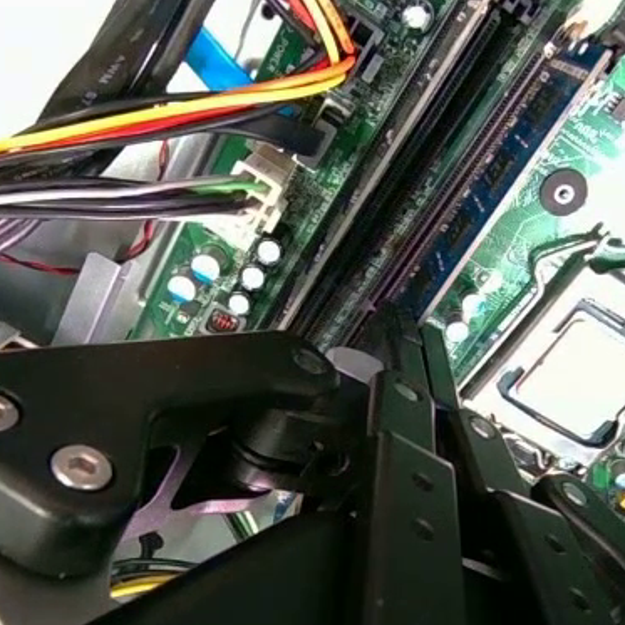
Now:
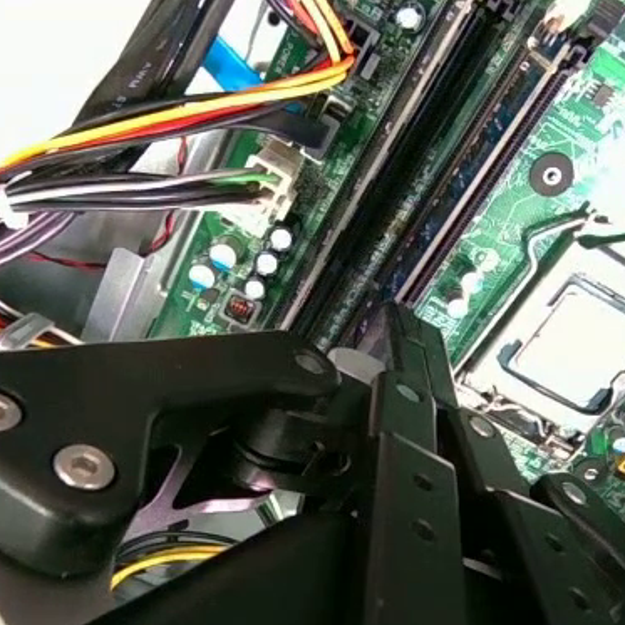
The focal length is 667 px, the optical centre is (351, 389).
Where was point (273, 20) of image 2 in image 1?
[267, 14]
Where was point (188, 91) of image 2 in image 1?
[169, 88]
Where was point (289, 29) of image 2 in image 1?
[284, 24]
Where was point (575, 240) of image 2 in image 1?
[586, 263]
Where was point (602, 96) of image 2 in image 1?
[622, 110]
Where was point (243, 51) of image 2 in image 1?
[233, 46]
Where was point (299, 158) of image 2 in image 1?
[290, 165]
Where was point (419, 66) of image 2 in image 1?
[426, 70]
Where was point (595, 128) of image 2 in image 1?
[613, 144]
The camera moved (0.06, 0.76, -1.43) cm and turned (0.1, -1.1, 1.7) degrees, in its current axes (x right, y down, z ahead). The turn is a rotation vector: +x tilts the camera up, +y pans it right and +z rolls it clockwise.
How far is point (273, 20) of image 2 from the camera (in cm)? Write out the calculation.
In image 1: (267, 14)
Lens distortion: small
With the camera's turn undone = (267, 14) rotated by (-0.1, 1.1, -1.7) degrees = (269, 19)
Shift in x = 269 - 273 = -4 px, too small to triangulate
Depth by eye ~ 17.4 cm
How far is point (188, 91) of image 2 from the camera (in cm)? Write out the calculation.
In image 1: (169, 88)
Lens distortion: small
With the camera's turn undone = (169, 88) rotated by (-0.1, 1.1, -1.7) degrees = (174, 96)
Shift in x = 174 - 188 = -14 px
Pixels from centre = 174 - 351 = -177 px
Depth = (focal length * move right - pixels from centre * move ahead) / shift = (667 * 0.06 - (-177) * (-1.43)) / (-14) = (40.02 - 253.11) / (-14) = -213.09 / (-14) = 15.2 cm
